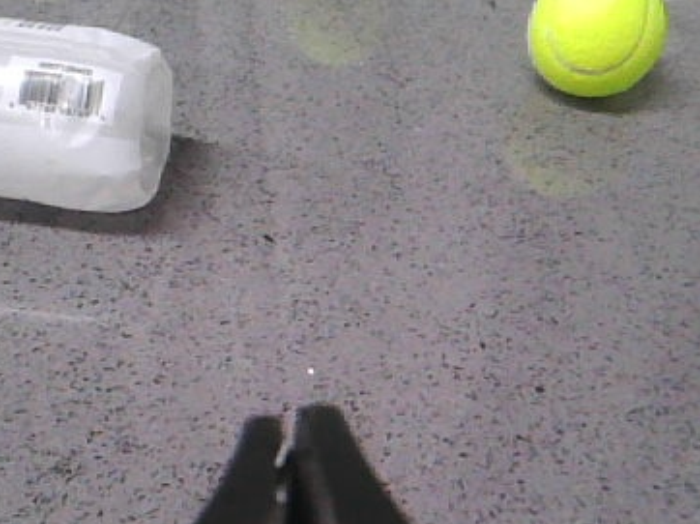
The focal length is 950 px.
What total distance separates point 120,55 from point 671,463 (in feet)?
0.83

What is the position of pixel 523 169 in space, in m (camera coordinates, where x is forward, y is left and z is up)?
(0.453, -0.081, 0.044)

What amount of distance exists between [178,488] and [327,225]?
0.14 m

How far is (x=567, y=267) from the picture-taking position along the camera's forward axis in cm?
40.2

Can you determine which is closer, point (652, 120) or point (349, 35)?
point (652, 120)

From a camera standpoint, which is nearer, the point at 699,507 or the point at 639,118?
the point at 699,507

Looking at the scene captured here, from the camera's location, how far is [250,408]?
1.083ft

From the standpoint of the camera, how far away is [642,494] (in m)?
0.32

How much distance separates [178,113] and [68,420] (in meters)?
0.19

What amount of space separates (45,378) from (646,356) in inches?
8.70

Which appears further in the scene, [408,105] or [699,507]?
[408,105]

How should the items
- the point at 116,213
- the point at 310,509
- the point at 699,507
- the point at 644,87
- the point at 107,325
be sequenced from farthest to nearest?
the point at 644,87, the point at 116,213, the point at 107,325, the point at 699,507, the point at 310,509

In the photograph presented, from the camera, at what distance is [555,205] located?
434 millimetres

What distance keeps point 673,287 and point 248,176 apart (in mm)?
187

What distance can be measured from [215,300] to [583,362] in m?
0.14

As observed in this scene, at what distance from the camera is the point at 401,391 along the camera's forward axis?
34.3 centimetres

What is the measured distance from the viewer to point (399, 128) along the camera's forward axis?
46.9 cm

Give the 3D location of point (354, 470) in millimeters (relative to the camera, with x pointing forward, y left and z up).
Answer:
(98, 0, -21)

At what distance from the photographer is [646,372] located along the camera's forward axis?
36.2 cm

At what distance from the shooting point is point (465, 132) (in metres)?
0.47

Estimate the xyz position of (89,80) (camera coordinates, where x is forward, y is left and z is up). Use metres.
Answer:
(0.361, 0.101, 0.070)

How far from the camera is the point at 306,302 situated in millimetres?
373

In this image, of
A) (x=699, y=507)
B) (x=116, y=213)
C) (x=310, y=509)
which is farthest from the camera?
(x=116, y=213)
